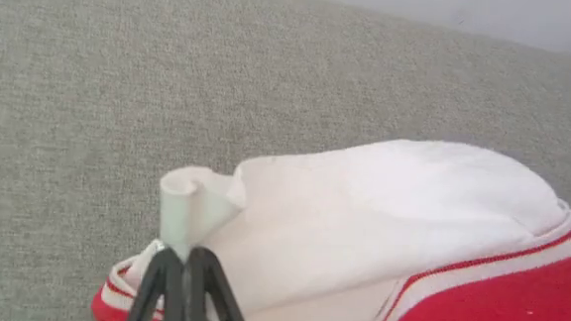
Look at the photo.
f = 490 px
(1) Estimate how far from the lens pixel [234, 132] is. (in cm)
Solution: 23.1 centimetres
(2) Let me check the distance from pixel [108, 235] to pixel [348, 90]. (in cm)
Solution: 15.7 centimetres
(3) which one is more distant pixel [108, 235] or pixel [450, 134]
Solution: Pixel [450, 134]
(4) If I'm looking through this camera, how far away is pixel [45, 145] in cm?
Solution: 19.2 centimetres
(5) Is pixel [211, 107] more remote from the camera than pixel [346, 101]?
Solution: No
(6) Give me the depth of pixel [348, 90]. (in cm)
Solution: 27.8 centimetres
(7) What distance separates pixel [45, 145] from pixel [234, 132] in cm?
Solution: 8.5 centimetres
